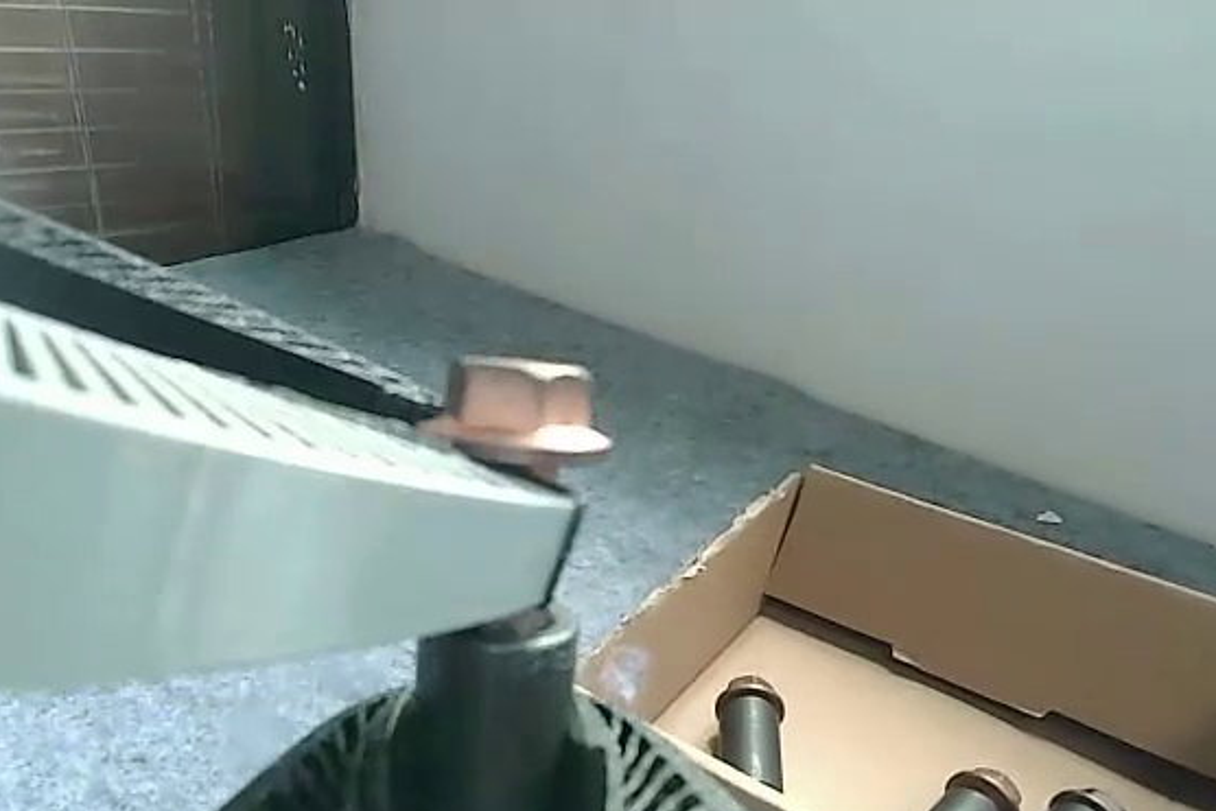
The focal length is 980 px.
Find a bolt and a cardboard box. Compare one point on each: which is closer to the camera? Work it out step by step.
Bolt: at (517, 414), depth ≈ 10.6 cm
Cardboard box: at (921, 632), depth ≈ 33.2 cm
Depths: 10.6 < 33.2
Closer to the camera: bolt
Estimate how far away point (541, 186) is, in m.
0.629
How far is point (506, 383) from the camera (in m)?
0.106
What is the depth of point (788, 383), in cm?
55.0
